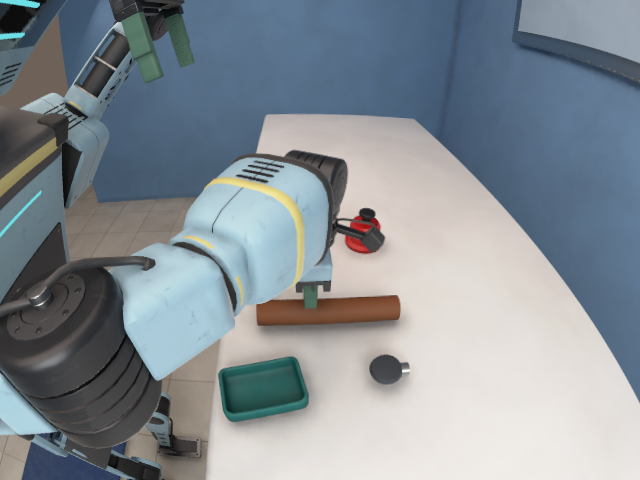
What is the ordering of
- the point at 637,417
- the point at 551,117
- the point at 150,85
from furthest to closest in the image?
the point at 150,85 > the point at 551,117 > the point at 637,417

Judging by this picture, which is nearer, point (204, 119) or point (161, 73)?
point (161, 73)

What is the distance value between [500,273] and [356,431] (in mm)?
484

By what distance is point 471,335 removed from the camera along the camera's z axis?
52.4cm

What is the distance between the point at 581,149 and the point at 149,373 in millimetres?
1582

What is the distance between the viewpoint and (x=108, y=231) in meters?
2.224

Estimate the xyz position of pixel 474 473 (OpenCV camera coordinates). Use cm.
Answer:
(21.2, 32.0, 32.8)

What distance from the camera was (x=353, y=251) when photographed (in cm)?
70.2

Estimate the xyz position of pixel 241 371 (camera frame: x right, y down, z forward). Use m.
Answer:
(-0.116, 0.194, 0.442)

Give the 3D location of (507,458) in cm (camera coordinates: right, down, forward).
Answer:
(27.0, 31.5, 33.8)

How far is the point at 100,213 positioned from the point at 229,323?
2.921 meters

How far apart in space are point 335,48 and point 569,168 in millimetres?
1693

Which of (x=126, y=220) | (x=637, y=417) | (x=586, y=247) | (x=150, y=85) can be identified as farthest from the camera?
(x=126, y=220)

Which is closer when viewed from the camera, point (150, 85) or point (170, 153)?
point (150, 85)

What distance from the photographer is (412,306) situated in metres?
0.580

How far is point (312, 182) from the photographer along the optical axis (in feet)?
0.890

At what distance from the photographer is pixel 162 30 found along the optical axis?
1.598 ft

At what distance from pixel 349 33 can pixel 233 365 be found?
223.9 cm

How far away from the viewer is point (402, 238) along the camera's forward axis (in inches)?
29.39

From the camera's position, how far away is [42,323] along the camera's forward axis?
12.2 cm

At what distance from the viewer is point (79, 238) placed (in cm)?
213.5

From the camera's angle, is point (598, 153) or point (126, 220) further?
point (126, 220)

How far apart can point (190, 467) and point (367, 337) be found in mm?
1084
